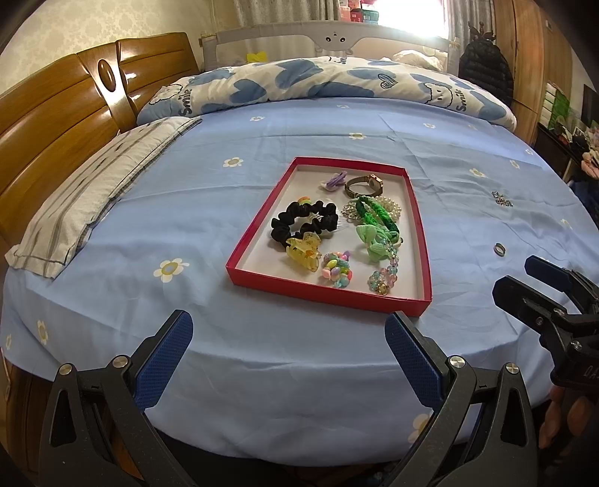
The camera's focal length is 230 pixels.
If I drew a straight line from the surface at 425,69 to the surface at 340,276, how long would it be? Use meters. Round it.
1.34 meters
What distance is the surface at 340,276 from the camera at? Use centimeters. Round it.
24 centimeters.
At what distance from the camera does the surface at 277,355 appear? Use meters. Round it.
Roughly 0.19 meters.
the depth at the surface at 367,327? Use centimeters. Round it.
It's about 20 centimeters away.
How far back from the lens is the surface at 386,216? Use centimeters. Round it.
It's roughly 28 centimeters from the lens.
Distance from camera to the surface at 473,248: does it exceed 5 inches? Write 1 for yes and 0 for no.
1
